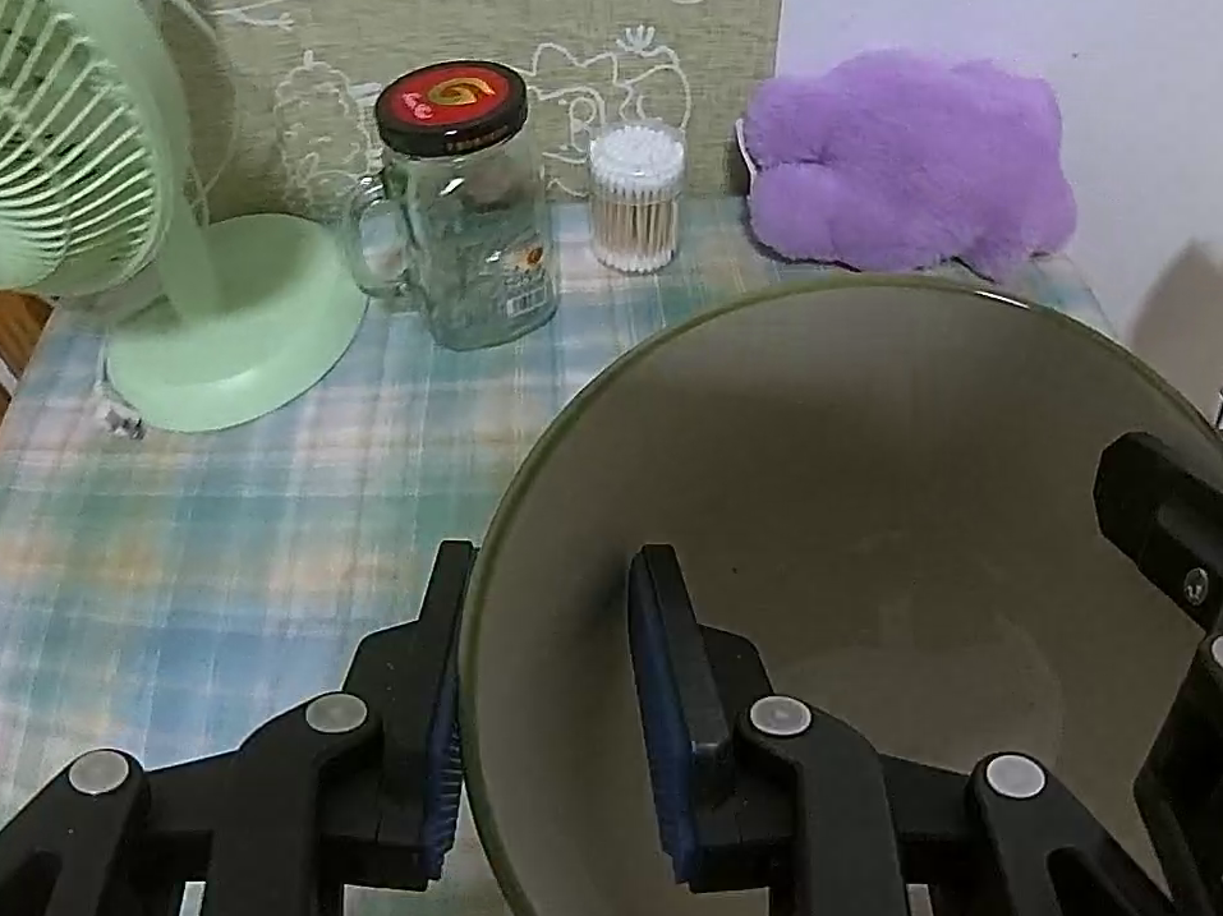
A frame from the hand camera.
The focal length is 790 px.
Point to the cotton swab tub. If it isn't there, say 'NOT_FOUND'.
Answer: (637,203)
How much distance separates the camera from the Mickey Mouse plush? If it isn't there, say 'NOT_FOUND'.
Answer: NOT_FOUND
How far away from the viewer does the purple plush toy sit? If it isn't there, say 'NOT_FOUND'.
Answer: roughly 399mm
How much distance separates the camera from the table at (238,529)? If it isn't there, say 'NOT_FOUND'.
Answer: roughly 356mm
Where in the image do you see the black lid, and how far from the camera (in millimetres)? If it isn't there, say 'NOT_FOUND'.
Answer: (453,107), 336mm
